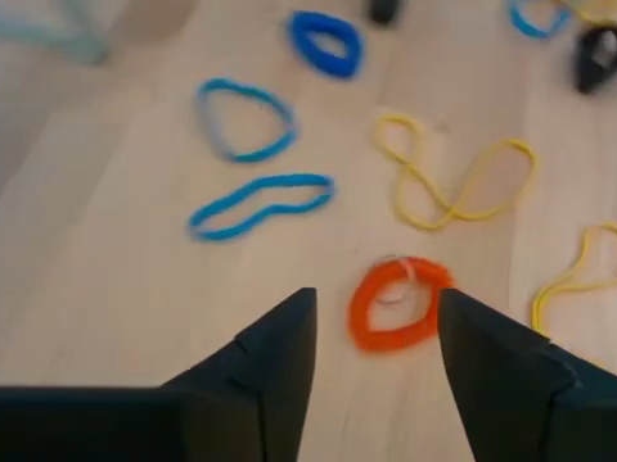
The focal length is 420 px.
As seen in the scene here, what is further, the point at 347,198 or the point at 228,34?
the point at 228,34

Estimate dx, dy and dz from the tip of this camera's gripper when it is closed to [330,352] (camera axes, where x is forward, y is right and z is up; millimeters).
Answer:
(93, -7, -39)

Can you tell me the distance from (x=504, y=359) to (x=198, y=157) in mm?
215

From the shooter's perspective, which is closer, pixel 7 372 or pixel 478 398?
pixel 478 398

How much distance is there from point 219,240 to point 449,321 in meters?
0.156

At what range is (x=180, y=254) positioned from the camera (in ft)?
0.735

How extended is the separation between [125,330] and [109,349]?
0.036 feet

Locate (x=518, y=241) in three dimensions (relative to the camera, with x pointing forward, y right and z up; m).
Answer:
(0.220, 0.116, -0.006)

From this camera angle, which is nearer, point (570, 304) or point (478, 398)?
point (478, 398)

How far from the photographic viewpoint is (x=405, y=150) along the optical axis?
0.246m

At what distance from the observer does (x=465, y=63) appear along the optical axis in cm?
27.2

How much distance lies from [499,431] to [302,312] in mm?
43

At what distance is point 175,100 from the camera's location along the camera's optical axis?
266 millimetres

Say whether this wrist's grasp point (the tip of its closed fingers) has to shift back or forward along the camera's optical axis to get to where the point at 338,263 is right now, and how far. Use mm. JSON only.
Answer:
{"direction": "forward", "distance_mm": 111}

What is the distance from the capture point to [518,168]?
0.238 m

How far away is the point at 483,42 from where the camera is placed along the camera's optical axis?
0.915 feet

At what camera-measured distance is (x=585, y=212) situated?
0.741 ft

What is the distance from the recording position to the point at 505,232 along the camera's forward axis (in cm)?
22.3

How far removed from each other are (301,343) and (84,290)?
17.7cm

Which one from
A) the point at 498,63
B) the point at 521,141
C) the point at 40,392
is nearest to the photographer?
the point at 40,392

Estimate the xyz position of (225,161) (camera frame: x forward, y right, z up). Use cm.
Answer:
(24.7, -4.8, 4.1)

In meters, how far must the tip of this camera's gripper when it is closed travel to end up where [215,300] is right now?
0.124

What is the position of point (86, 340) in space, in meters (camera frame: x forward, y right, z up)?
(0.208, -0.107, -0.053)

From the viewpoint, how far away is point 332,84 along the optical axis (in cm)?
26.8

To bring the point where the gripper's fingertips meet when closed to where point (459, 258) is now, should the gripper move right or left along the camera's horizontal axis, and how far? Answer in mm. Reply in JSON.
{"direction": "right", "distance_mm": 63}

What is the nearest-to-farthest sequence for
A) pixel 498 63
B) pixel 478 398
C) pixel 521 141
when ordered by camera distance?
pixel 478 398 → pixel 521 141 → pixel 498 63

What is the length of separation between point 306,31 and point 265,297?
0.183 m
